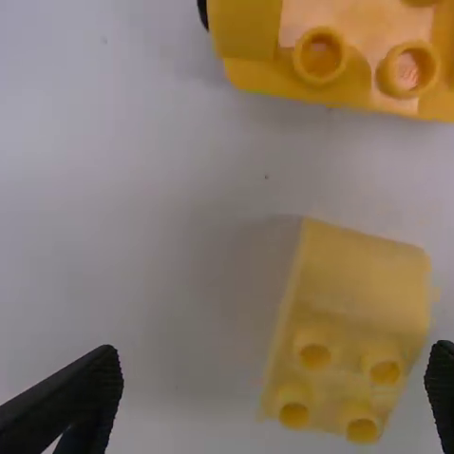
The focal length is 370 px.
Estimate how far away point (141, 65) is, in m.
0.087
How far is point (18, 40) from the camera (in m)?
0.086
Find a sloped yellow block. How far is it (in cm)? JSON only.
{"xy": [350, 312], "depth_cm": 8.0}
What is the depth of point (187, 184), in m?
0.096
